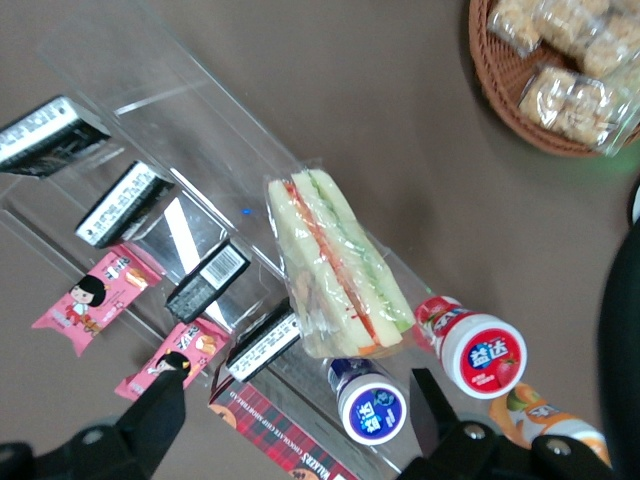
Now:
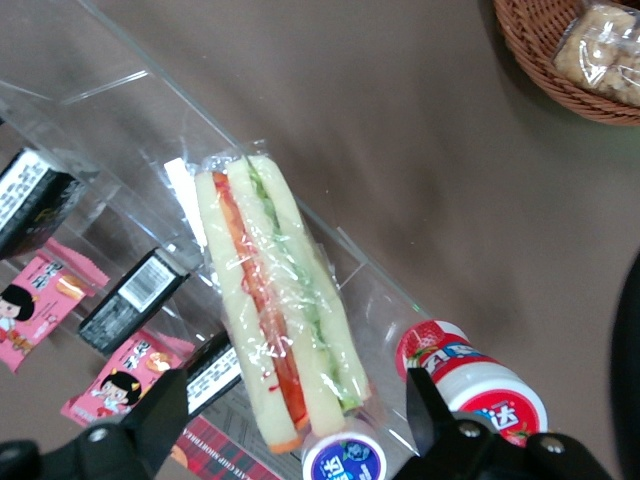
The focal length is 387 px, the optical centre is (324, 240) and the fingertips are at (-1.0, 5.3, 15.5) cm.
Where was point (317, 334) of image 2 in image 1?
[375, 285]
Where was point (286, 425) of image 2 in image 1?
[366, 336]
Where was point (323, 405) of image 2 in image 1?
[386, 328]
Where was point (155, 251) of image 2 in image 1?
[230, 241]
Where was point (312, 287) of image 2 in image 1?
[368, 256]
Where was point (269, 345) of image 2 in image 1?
[346, 291]
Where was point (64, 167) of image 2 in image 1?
[163, 176]
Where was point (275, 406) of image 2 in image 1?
[357, 327]
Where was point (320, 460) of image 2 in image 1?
[356, 405]
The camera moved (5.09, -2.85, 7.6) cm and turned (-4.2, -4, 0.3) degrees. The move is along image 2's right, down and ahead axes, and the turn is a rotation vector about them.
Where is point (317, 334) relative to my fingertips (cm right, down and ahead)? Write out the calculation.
Same point in image 1: (375, 285)
Lens distortion: small
With the camera's turn undone = (375, 285) rotated by (4.2, 4, -0.3) degrees = (403, 256)
Disparity in x = 403 - 317 = 86 px
Pixels from centre = 403 - 324 = 79 px
Depth = (focal length * move right - pixels from centre * move ahead) / disparity = (387 * 5.09 - 79 * 7.6) / 86 = (1969.83 - 600.4) / 86 = 1369.43 / 86 = 15.9 cm
Right of the camera = (x - centre x) * depth / focal length = (317 - 324) * 15.9 / 387 = -0.3 cm
Down from the camera = (y - centre y) * depth / focal length = (334 - 240) * 15.9 / 387 = 3.9 cm
From the fingertips = (right, down, depth) - fingertips = (-0.3, 3.9, 15.9) - (-1.0, 5.3, 15.5) = (0.7, -1.4, 0.4) cm
Between the fingers? maybe
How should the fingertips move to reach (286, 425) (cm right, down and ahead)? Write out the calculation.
Same point in image 1: (366, 336)
Lens distortion: small
With the camera's turn undone = (366, 336) rotated by (4.2, 4, -0.3) degrees = (393, 307)
Disparity in y = 307 - 425 = -118 px
Pixels from centre = 307 - 240 = 67 px
Depth = (focal length * move down - pixels from centre * move ahead) / disparity = (387 * (-2.85) - 67 * 7.6) / (-118) = (-1102.95 - 509.2) / (-118) = -1612.15 / (-118) = 13.7 cm
Right of the camera = (x - centre x) * depth / focal length = (286 - 324) * 13.7 / 387 = -1.3 cm
Down from the camera = (y - centre y) * depth / focal length = (425 - 240) * 13.7 / 387 = 6.5 cm
From the fingertips = (right, down, depth) - fingertips = (-1.3, 6.5, 13.7) - (-1.0, 5.3, 15.5) = (-0.3, 1.2, -1.8) cm
Between the fingers? yes
